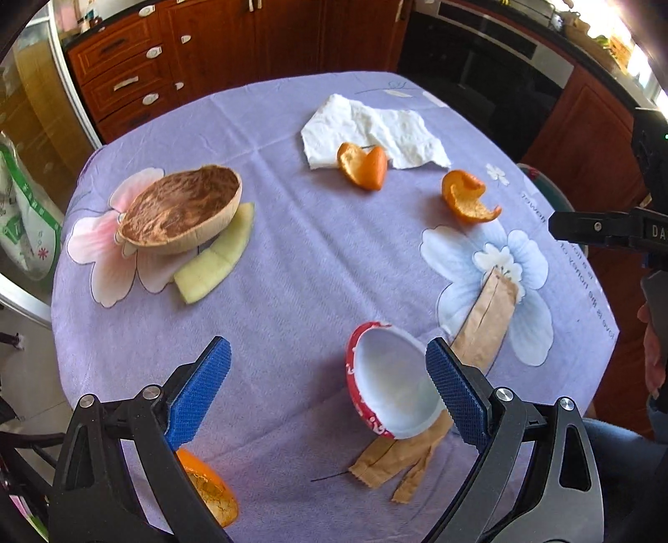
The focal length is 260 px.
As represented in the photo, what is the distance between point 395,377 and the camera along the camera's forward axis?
13.7cm

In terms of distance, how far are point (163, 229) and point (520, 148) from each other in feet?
2.818

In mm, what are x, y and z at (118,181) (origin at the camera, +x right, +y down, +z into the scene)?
(-248, -107, 216)

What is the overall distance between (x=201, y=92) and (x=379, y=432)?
136.7 cm

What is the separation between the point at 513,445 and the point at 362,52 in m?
1.323

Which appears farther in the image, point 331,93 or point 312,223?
point 331,93

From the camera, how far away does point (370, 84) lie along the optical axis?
0.348 metres

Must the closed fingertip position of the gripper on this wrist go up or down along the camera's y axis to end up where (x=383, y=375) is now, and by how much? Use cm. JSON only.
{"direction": "down", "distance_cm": 2.5}

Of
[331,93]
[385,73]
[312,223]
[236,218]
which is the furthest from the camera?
[385,73]

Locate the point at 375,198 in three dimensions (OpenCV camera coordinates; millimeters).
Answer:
(43, -65, 219)

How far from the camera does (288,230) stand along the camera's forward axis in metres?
0.197

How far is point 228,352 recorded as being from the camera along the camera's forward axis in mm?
109

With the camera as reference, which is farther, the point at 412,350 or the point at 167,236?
the point at 167,236

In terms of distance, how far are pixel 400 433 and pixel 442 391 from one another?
0.045 m

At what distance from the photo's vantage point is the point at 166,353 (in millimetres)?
146

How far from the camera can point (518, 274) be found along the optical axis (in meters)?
0.196

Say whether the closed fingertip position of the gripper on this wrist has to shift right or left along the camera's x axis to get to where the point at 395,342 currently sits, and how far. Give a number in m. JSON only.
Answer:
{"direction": "right", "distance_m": 0.041}

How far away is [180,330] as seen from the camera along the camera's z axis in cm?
15.5

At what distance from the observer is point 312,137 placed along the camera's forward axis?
0.808 feet

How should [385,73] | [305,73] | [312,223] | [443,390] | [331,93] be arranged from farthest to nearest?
[305,73]
[385,73]
[331,93]
[312,223]
[443,390]

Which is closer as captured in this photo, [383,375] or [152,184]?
[383,375]

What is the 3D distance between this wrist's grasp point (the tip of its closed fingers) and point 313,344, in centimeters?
3.2

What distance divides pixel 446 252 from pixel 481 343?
8.1 centimetres

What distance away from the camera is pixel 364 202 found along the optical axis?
0.216m

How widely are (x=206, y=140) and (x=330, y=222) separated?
0.625 ft

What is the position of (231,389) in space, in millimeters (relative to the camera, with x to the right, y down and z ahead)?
(-60, 74, 141)

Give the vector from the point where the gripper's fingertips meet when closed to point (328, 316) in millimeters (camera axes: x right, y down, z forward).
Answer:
(1, -5, 38)
